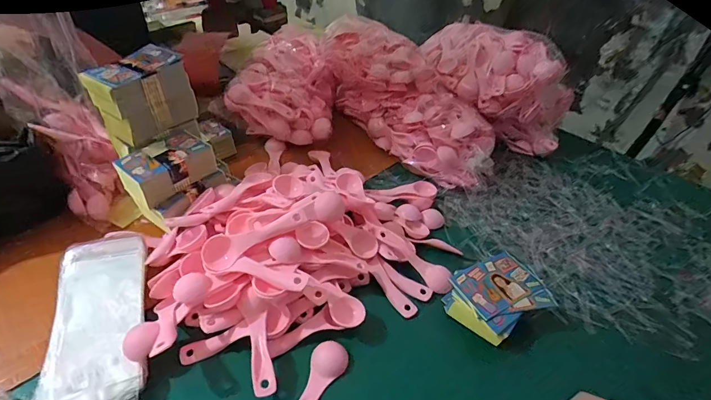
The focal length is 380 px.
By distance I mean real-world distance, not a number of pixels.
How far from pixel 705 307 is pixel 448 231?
291 mm

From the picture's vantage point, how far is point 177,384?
1.161ft

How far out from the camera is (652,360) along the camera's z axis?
0.408m

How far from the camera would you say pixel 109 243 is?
1.398 ft

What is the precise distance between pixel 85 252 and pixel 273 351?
0.239m

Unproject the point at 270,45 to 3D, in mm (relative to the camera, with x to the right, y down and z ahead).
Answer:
(-159, -288, 700)

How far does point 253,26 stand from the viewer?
36.41 inches

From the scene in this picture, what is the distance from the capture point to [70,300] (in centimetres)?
38.3

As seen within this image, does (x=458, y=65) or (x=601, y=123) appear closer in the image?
(x=458, y=65)

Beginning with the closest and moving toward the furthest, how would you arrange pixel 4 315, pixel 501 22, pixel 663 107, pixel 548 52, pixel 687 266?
pixel 4 315, pixel 687 266, pixel 548 52, pixel 663 107, pixel 501 22

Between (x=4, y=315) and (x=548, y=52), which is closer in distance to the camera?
(x=4, y=315)

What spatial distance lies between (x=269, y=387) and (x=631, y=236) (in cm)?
50.0

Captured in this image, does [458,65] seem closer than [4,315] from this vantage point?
No

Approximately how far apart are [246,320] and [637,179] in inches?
23.91

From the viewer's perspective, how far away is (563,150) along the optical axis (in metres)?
0.784

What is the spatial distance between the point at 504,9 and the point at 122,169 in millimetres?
1189

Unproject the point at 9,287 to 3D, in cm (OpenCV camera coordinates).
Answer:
(-38.1, 9.6, 40.8)

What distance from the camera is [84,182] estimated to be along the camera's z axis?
0.490 m

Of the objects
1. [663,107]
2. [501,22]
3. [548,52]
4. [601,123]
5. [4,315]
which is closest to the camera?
[4,315]

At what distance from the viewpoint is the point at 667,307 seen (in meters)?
0.431

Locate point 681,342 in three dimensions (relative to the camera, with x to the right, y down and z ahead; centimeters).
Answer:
(34.3, 15.1, 40.1)

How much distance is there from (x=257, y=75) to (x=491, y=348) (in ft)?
1.764

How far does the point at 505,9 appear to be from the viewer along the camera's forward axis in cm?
117.4
